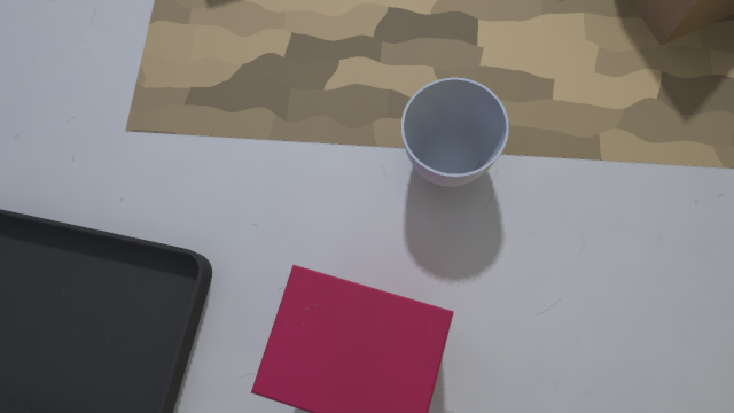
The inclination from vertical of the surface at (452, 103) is 11°.
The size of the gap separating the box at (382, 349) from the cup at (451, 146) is 6 cm.
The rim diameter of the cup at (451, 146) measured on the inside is 5 cm.
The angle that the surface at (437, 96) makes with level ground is 82°.
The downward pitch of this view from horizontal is 75°.
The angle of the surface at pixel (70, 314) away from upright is 90°.
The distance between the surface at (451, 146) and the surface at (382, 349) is 13 cm.
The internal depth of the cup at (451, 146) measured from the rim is 4 cm.
